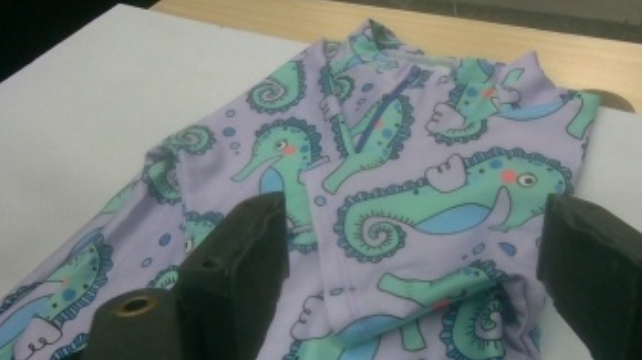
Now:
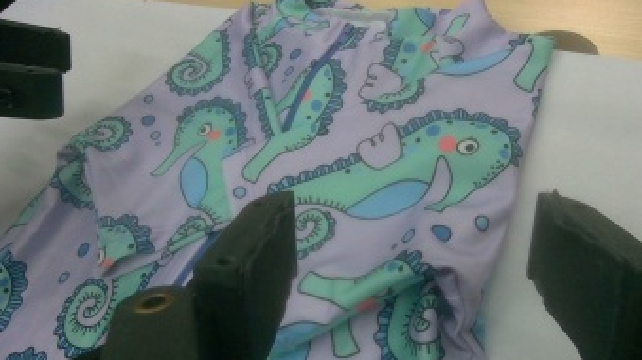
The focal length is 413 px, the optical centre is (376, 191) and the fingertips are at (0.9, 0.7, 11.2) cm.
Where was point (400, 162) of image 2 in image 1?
[465, 188]
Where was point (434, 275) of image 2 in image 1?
[504, 282]
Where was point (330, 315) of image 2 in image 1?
[407, 311]
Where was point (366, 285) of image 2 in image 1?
[442, 286]
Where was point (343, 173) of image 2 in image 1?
[412, 193]
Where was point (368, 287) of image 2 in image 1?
[444, 288]
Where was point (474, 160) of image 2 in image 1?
[532, 191]
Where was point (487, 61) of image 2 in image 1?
[542, 110]
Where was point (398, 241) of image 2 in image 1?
[468, 253]
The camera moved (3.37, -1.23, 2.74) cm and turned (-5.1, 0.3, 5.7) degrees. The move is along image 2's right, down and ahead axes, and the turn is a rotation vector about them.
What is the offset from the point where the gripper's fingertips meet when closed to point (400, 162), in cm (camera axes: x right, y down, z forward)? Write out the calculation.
In image 1: (465, 188)
Lens distortion: small
Corrected for the turn = (465, 188) rotated by (5.1, -0.3, -5.7) degrees = (461, 142)
Shift in x = 461 − 400 = 61 px
Pixels from centre = 461 − 376 = 85 px
Depth = (focal length × move right − pixels from centre × move ahead) ÷ shift = (413 × 3.37 − 85 × 2.74) ÷ 61 = (1391.81 − 232.9) ÷ 61 = 1158.91 ÷ 61 = 19.0 cm
Right of the camera = (x − centre x) × depth ÷ focal length = (400 − 376) × 19.0 ÷ 413 = 1.1 cm
Down from the camera = (y − centre y) × depth ÷ focal length = (162 − 191) × 19.0 ÷ 413 = -1.3 cm
From the fingertips = (right, down, depth) − fingertips = (1.1, -1.3, 19.0) − (0.9, 0.7, 11.2) = (0.2, -2.0, 7.8) cm
Is that point where the fingertips would close? no
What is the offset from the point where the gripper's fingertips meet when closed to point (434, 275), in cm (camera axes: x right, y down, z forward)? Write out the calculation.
In image 1: (504, 282)
Lens distortion: small
Corrected for the turn = (504, 282) rotated by (5.1, -0.3, -5.7) degrees = (506, 231)
Shift in x = 506 − 434 = 72 px
Pixels from centre = 506 − 376 = 130 px
Depth = (focal length × move right − pixels from centre × move ahead) ÷ shift = (413 × 3.37 − 130 × 2.74) ÷ 72 = (1391.81 − 356.2) ÷ 72 = 1035.61 ÷ 72 = 14.4 cm
Right of the camera = (x − centre x) × depth ÷ focal length = (434 − 376) × 14.4 ÷ 413 = 2.0 cm
Down from the camera = (y − centre y) × depth ÷ focal length = (275 − 191) × 14.4 ÷ 413 = 2.9 cm
From the fingertips = (right, down, depth) − fingertips = (2.0, 2.9, 14.4) − (0.9, 0.7, 11.2) = (1.1, 2.2, 3.2) cm
Is that point where the fingertips would close? no
